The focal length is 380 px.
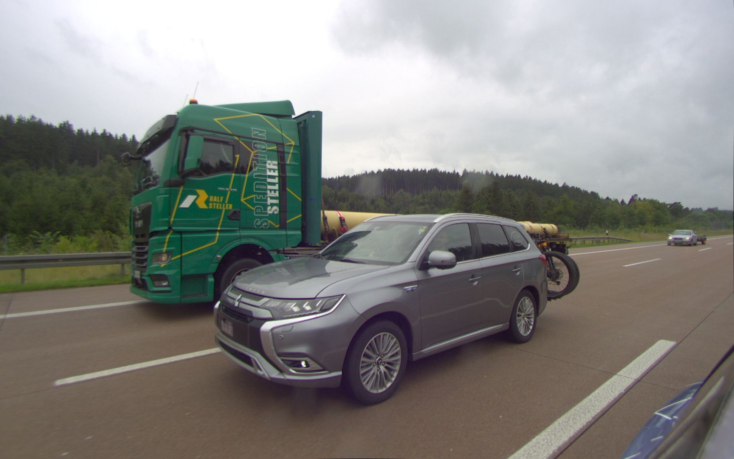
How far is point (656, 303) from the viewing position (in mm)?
7453

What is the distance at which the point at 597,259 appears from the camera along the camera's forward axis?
57.1ft

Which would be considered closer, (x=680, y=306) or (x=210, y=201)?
(x=210, y=201)

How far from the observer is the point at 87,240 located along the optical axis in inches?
935

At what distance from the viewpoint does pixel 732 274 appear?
1231cm

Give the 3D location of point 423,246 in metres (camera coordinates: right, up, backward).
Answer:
(0.87, -0.29, -5.34)

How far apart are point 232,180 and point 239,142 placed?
642 millimetres

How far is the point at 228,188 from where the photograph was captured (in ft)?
21.3

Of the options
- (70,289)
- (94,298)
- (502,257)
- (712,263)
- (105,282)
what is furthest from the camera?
(712,263)

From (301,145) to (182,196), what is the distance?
238 centimetres

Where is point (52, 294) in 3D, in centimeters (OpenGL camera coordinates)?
(-649, -141, -797)

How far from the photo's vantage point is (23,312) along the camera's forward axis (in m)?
6.41

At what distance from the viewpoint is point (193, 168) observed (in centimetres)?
618

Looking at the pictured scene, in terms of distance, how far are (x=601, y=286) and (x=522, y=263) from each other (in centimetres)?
636

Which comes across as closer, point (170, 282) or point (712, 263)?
point (170, 282)

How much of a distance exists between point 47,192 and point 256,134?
70126 millimetres

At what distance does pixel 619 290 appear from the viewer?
9033mm

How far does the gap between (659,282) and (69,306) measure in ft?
45.2

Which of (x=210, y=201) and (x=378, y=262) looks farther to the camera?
(x=210, y=201)

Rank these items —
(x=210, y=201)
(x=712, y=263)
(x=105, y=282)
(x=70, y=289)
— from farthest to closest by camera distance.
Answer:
(x=712, y=263) → (x=105, y=282) → (x=70, y=289) → (x=210, y=201)

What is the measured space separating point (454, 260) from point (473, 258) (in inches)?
29.6

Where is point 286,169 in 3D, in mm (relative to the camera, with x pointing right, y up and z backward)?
(-1441, 1021, -7263)

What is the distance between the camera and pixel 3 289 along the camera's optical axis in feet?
27.5
